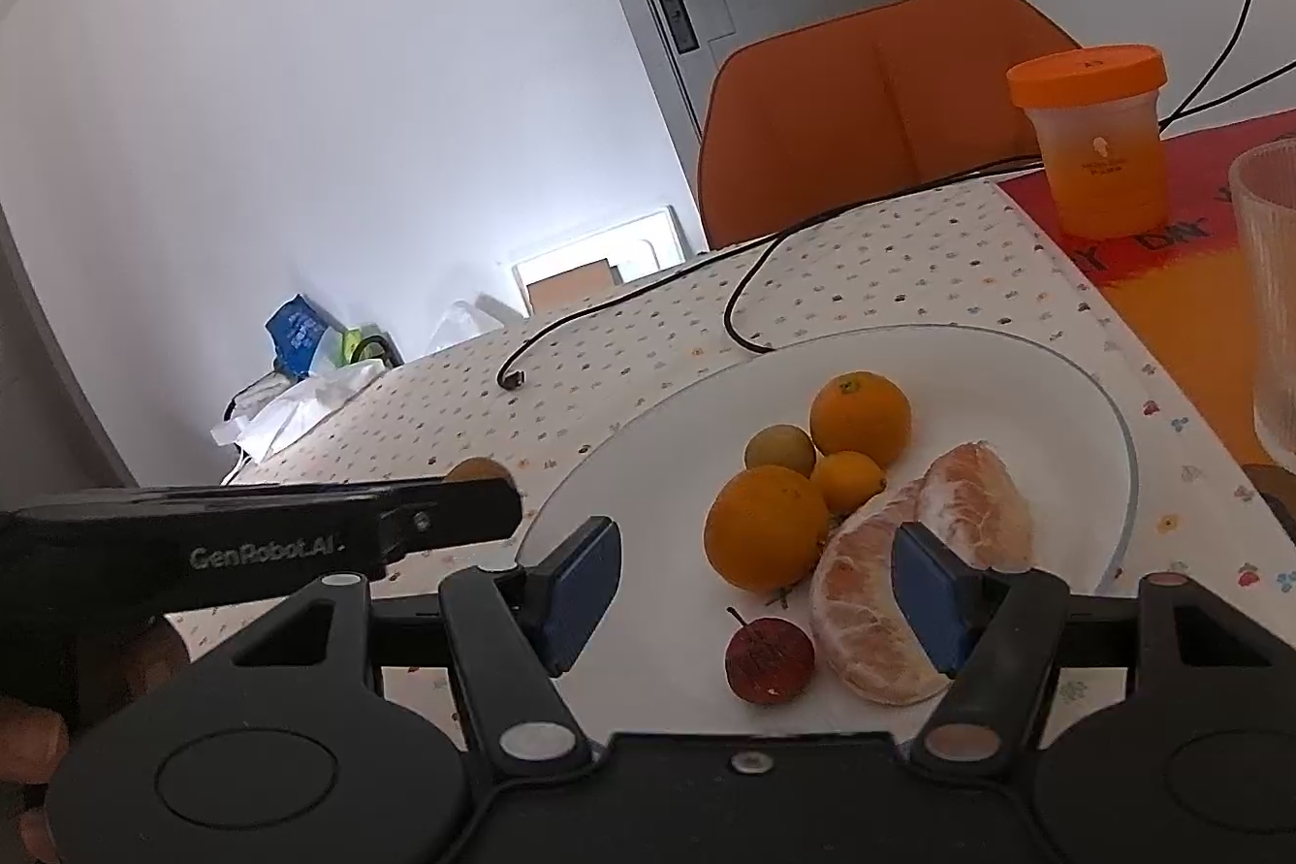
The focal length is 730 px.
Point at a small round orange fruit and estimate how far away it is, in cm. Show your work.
Position in the image: (767, 527)
Endpoints: (738, 587), (795, 472)
Size in pixels = sqrt((795 - 738)^2 + (587 - 472)^2) = 128 px
True size: about 4.2 cm
Distance = focal length * true size / size in pixels = 730 * 4.2 / 128 = 24.0 cm
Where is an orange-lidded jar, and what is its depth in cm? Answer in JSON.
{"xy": [1090, 102], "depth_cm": 35.7}
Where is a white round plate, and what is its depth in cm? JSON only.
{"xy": [653, 667], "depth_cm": 21.5}
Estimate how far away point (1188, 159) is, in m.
0.472
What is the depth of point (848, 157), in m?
0.771
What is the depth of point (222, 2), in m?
1.471
